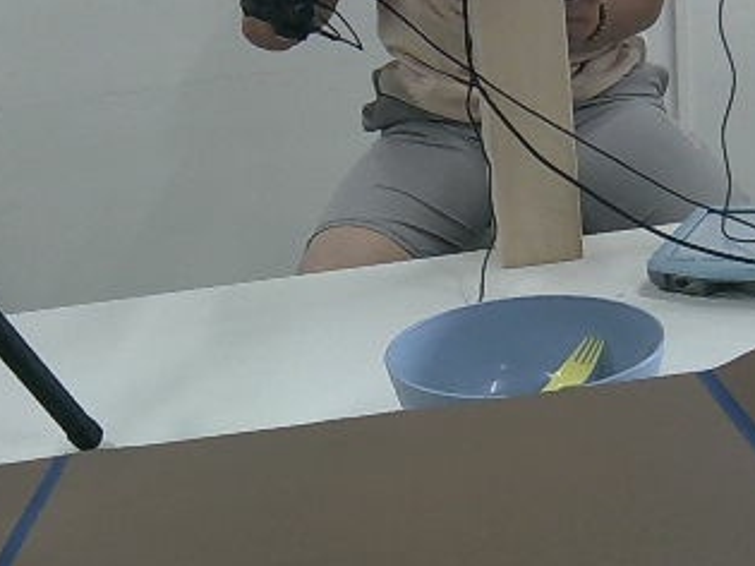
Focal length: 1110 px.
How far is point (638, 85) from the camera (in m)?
1.63
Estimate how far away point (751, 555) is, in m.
0.49
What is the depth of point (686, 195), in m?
1.44
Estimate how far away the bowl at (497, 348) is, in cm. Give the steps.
True size ≈ 19.5 cm
Edge pixels: (387, 364), (660, 327)
Size in pixels = √((660 - 387)² + (364 - 327)²) = 275 px
Distance from the camera = focal length · true size / size in pixels = 1110 · 19.5 / 275 = 78.7 cm
